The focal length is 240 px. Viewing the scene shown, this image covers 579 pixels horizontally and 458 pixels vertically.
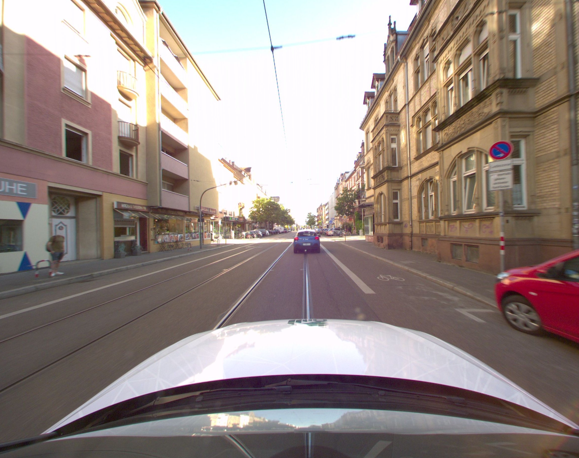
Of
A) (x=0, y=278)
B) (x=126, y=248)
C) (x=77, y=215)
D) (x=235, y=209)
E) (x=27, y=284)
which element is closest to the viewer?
(x=27, y=284)

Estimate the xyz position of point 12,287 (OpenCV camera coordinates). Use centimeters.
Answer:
(-814, 171, 766)

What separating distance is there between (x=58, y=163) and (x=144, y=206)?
18.5 ft

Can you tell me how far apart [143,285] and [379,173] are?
15.7 meters

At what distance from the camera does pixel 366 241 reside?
2520cm

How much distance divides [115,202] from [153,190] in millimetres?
3236

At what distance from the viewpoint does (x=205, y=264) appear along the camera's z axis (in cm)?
1133

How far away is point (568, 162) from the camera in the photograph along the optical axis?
5.59m

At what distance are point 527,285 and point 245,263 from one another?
9573 mm

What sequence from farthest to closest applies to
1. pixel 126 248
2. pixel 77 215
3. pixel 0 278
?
1. pixel 126 248
2. pixel 77 215
3. pixel 0 278

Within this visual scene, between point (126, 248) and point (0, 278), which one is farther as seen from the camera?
point (126, 248)

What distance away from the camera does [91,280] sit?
362 inches

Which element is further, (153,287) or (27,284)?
(27,284)

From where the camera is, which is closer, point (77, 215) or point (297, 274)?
point (297, 274)

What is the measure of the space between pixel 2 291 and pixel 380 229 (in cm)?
1834

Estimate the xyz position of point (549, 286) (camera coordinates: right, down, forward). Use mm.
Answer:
(3401, 746, 2938)

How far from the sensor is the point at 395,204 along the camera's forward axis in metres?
18.4

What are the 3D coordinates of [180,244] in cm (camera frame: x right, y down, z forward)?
(-959, 138, 2209)

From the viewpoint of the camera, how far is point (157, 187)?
17694mm

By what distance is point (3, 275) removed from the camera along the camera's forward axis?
9586 millimetres

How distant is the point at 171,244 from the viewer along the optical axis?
19.9 meters

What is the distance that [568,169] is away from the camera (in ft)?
18.4

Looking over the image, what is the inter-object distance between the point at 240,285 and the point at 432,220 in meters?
10.6
